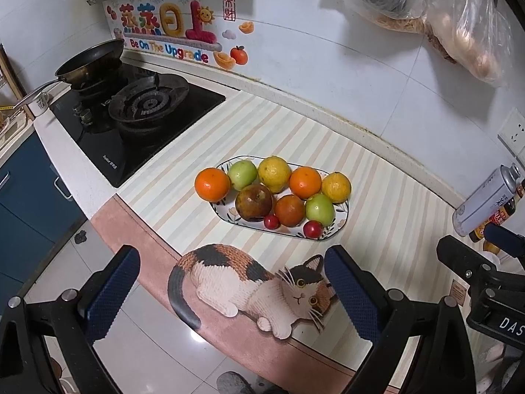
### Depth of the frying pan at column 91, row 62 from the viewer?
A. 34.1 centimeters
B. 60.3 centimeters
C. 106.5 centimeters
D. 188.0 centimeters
B

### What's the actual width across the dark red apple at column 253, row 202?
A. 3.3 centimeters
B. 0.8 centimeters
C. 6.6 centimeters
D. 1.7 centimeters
C

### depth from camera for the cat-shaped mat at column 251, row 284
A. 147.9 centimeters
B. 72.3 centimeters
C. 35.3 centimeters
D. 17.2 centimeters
C

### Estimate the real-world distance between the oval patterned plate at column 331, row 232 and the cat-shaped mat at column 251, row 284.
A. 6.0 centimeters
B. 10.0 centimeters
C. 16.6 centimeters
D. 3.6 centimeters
C

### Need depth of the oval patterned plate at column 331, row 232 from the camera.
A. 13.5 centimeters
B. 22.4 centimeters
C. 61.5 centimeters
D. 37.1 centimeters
D

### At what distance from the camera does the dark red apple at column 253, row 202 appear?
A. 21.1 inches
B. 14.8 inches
B

